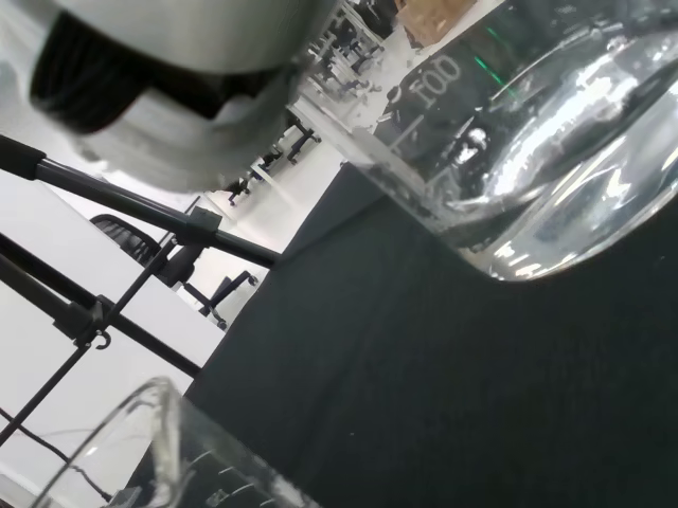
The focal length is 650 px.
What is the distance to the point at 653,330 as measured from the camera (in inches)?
7.72

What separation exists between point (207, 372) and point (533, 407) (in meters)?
0.363

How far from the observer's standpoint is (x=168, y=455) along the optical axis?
14.6 cm

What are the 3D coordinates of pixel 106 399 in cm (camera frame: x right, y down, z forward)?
(-80.6, 49.6, 223.3)

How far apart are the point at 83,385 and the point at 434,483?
2208 millimetres

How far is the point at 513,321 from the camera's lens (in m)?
0.254

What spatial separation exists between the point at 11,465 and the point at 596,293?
1901 millimetres

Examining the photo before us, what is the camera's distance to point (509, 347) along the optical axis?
24.5 cm

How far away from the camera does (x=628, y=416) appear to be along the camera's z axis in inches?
7.11

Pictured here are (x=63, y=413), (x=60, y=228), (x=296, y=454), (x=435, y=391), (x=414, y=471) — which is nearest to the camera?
(x=414, y=471)

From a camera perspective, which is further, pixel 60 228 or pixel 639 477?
pixel 60 228

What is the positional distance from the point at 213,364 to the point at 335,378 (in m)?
0.220

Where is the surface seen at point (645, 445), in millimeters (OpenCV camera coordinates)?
(79, 50, 170)

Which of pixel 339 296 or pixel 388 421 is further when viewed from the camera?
pixel 339 296

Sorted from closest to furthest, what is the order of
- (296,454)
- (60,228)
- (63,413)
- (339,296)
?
(296,454) → (339,296) → (63,413) → (60,228)

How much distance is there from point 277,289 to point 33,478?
5.157 ft

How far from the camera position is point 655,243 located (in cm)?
22.3

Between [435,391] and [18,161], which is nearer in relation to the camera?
[435,391]

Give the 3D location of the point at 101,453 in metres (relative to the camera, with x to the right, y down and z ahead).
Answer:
(-0.071, 0.058, 0.191)

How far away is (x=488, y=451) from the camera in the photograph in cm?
21.2

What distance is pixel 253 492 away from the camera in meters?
0.163

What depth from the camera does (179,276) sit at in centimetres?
342.8

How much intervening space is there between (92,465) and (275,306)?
1.060 feet
